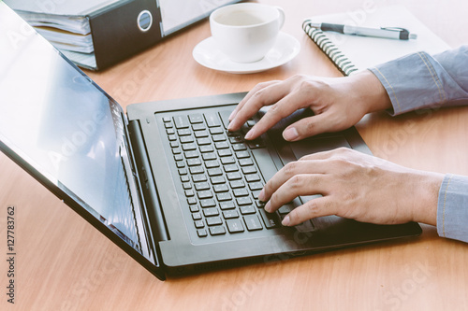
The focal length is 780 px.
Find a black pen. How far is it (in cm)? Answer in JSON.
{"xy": [366, 31], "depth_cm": 105.9}
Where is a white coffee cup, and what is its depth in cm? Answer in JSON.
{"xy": [246, 30], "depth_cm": 99.2}
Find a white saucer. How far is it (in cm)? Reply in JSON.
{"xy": [267, 63], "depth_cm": 103.9}
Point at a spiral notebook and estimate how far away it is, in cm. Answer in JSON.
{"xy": [372, 47], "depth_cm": 104.1}
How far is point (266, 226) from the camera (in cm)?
77.3
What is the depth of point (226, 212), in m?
0.786
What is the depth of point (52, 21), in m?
1.008
